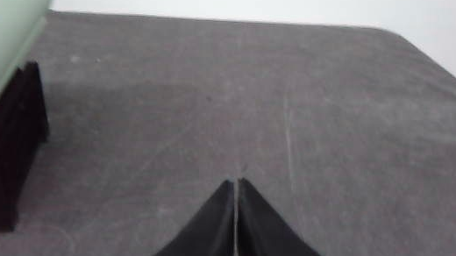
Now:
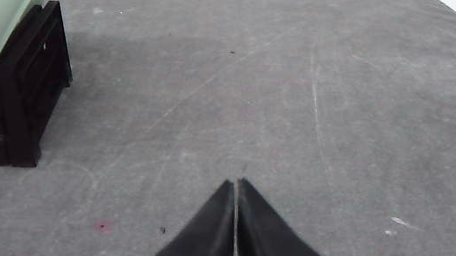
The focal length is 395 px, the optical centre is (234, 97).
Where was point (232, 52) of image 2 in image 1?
[209, 98]
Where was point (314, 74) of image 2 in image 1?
[287, 119]
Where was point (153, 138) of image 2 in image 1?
[131, 195]
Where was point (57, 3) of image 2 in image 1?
[35, 64]
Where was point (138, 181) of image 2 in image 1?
[115, 242]
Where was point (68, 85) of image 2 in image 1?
[46, 141]
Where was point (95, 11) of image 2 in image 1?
[73, 59]
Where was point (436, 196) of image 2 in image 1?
[403, 243]
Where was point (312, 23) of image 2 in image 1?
[285, 65]
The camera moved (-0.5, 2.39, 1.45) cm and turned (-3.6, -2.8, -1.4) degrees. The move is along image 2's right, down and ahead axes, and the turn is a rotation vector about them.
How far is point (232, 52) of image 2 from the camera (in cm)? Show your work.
Same point in image 1: (209, 98)
Lens distortion: small
Corrected for the turn = (209, 98) rotated by (3.6, 2.8, 1.4) degrees = (229, 73)
Shift in y = 73 − 52 = 21 px
Pixels from centre = 73 − 97 = -24 px
Depth = (focal length × move down − pixels from centre × move ahead) / shift = (395 × 2.39 − (-24) × 1.45) / 21 = (944.05 − (-34.8)) / 21 = 978.85 / 21 = 46.6 cm
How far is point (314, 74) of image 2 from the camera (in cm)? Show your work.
Same point in image 1: (287, 119)
Lens distortion: small
Corrected for the turn = (287, 119) rotated by (3.6, 2.8, 1.4) degrees = (306, 96)
Shift in y = 96 − 74 = 22 px
Pixels from centre = 96 − 97 = -1 px
Depth = (focal length × move down − pixels from centre × move ahead) / shift = (395 × 2.39 − (-1) × 1.45) / 22 = (944.05 − (-1.45)) / 22 = 945.5 / 22 = 43.0 cm
